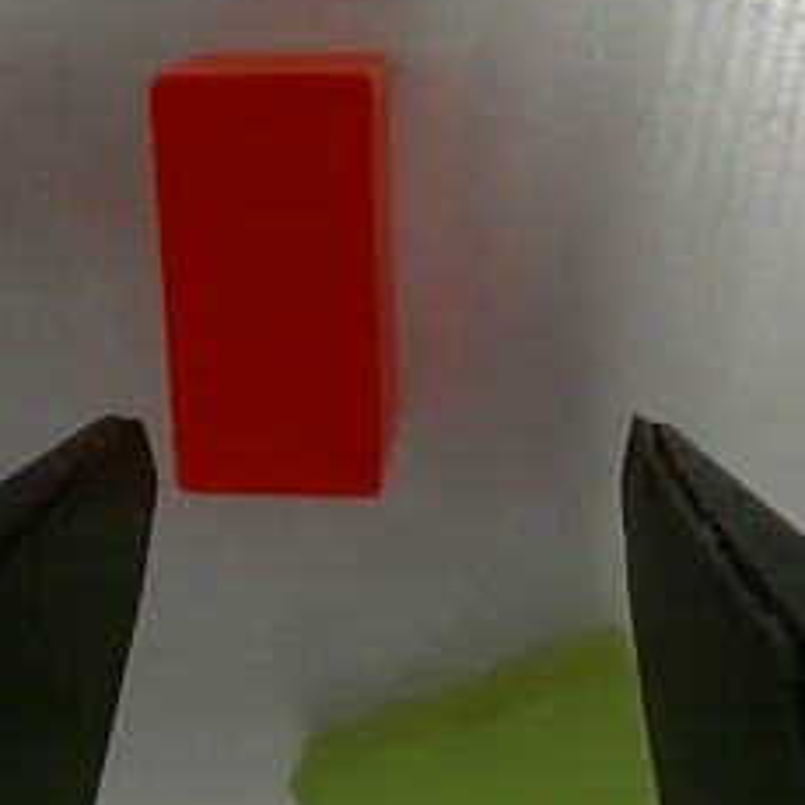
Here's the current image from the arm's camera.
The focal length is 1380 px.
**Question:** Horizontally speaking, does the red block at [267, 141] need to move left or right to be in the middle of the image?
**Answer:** right

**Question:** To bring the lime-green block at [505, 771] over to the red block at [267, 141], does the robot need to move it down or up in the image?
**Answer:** up

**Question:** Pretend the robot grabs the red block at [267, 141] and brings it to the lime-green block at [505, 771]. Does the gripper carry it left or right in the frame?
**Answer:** right

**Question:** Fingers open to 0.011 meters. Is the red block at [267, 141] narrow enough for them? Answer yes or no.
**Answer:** no

